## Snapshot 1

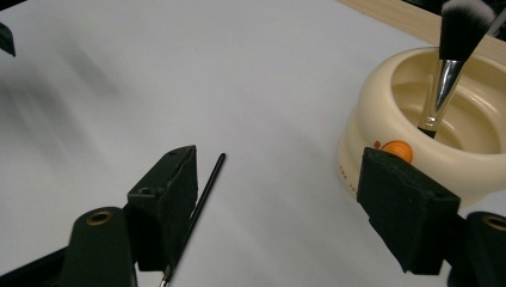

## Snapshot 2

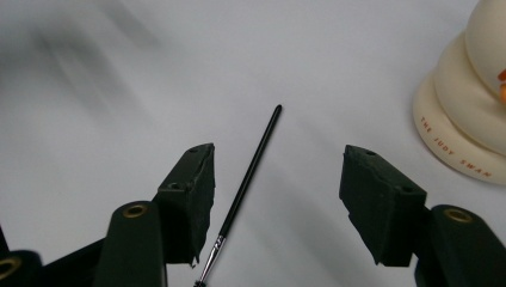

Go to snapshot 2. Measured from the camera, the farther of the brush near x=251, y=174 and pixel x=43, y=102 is pixel x=43, y=102.
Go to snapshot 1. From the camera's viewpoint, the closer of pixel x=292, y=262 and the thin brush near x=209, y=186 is pixel x=292, y=262.
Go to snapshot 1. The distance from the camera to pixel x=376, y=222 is 85 millimetres.
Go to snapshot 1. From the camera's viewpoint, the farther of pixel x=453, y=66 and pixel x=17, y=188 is pixel x=17, y=188.
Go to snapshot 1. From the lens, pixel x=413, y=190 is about 69 millimetres away.
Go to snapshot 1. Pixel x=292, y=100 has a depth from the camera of 275 millimetres.
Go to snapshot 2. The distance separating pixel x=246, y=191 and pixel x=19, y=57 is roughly 318 millimetres.
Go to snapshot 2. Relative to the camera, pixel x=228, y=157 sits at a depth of 207 millimetres.
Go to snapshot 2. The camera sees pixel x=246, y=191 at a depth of 192 millimetres.
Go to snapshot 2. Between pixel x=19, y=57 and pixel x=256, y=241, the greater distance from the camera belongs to pixel x=19, y=57.
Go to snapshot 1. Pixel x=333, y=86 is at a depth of 280 millimetres.
